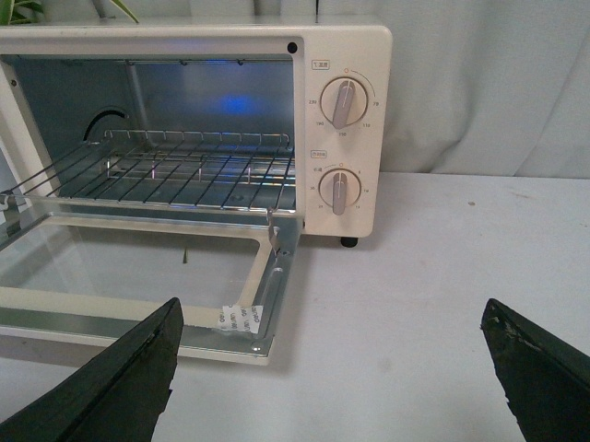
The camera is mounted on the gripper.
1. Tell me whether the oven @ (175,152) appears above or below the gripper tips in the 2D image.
The oven @ (175,152) appears above the gripper tips in the 2D image.
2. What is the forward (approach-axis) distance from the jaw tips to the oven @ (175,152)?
That'd be 40.1 centimeters.
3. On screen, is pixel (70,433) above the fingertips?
No.
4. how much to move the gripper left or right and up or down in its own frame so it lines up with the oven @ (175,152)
Move the gripper 17.1 centimeters to the left and 9.2 centimeters down.
